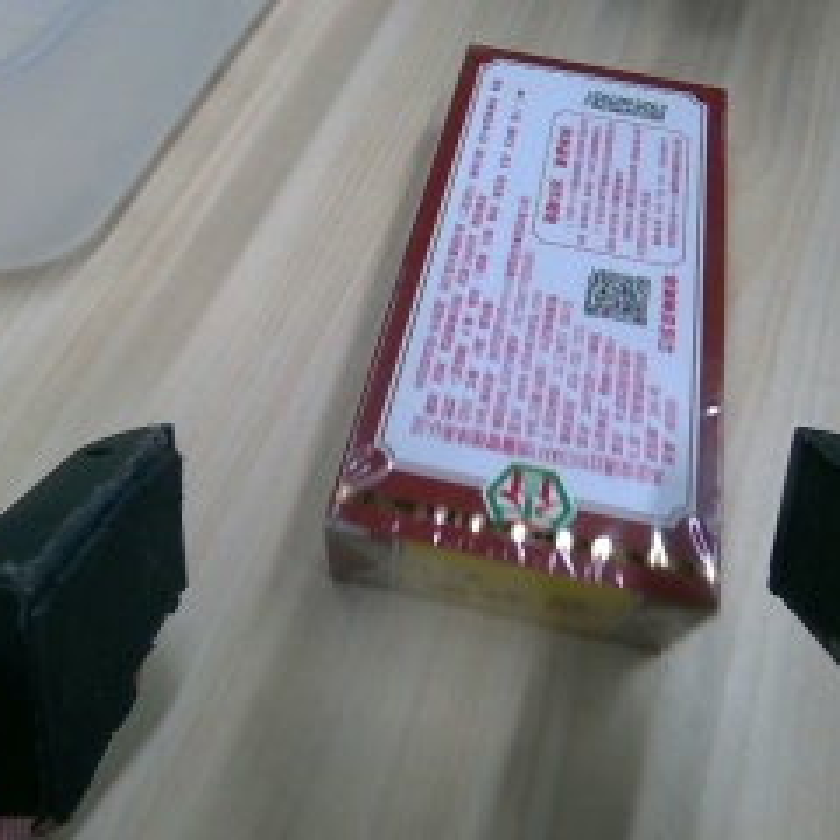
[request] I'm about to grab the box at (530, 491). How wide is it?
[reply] The box at (530, 491): about 56 millimeters.
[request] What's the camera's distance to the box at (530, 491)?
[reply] Roughly 115 millimeters from the viewpoint.
